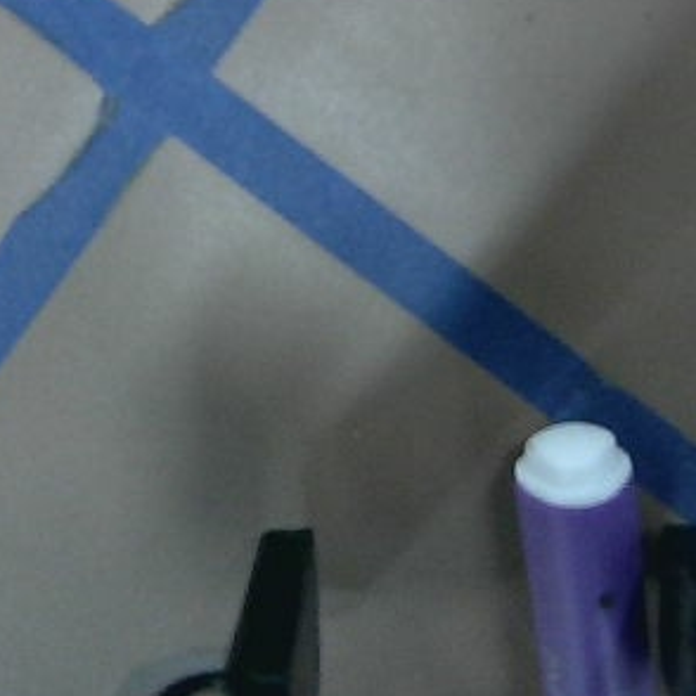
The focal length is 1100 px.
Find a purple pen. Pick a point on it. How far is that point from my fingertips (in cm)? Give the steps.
Where the fingertips would meet: pixel (486, 589), depth ≈ 16.0 cm
Purple pen: pixel (576, 498), depth ≈ 14.0 cm
Ahead = object depth - fingertip depth = 14.0 - 16.0 = -2.0 cm
Right of the fingertips ≈ 1.0 cm
Down from the fingertips ≈ -1.9 cm
Total distance = √(ahead² + right² + down²) = √((-2.0)² + 1.0² + (-1.9)²) = 2.9 cm
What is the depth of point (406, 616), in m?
0.162
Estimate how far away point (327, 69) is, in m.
0.144
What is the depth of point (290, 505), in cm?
15.9
